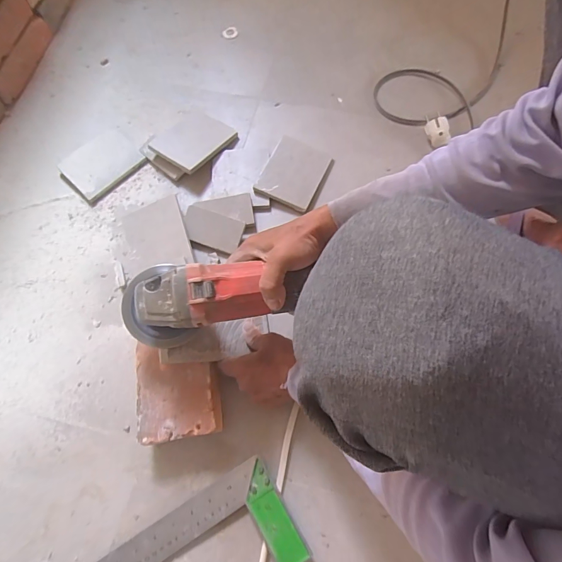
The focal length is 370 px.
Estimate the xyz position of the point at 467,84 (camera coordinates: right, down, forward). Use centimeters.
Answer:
(33.5, -35.2, 66.8)

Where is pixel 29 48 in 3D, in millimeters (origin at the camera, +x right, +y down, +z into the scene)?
(-448, -414, 668)

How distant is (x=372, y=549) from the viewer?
0.426m

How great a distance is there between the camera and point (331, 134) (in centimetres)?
64.9

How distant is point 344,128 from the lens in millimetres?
655

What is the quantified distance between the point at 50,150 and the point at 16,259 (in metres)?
0.200

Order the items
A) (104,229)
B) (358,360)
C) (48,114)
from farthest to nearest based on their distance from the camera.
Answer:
(48,114)
(104,229)
(358,360)

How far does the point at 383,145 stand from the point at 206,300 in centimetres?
44.7

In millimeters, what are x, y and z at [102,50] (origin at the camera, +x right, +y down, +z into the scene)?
(-335, -434, 703)

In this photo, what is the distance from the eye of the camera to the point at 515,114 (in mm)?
320

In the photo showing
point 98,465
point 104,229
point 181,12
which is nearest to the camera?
point 98,465

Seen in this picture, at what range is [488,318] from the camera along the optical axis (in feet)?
0.427

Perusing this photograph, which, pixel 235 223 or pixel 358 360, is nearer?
pixel 358 360

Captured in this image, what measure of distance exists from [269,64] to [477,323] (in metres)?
0.721

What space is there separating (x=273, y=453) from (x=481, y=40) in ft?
2.596

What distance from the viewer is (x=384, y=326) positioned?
0.459ft

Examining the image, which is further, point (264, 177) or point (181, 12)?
point (181, 12)

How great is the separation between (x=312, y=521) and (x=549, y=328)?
1.344 feet

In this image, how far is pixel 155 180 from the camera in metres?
0.616

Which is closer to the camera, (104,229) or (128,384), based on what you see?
(128,384)

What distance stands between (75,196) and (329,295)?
58.3 cm

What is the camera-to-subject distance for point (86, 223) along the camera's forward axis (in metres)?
0.590

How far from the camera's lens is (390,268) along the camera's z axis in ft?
0.466
